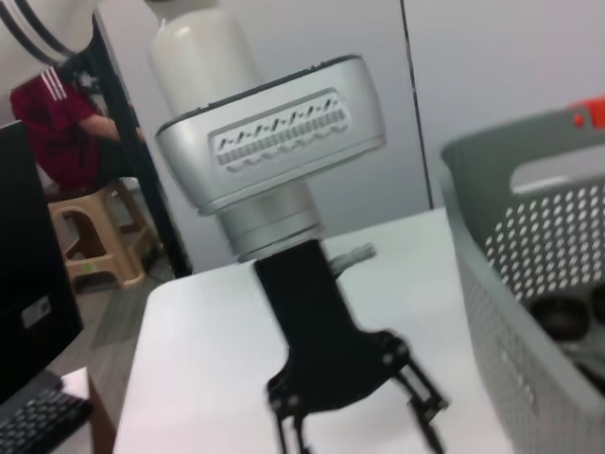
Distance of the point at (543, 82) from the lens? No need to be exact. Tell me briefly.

81 cm.

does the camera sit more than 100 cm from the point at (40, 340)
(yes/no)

No.

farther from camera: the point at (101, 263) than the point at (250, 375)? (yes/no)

Yes.

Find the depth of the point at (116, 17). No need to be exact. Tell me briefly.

71 cm.

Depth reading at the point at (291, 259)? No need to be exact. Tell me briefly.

Estimated at 32 cm.

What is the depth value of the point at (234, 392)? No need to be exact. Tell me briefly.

Somewhere near 53 cm.

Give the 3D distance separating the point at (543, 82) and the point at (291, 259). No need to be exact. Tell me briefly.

Close to 64 cm.

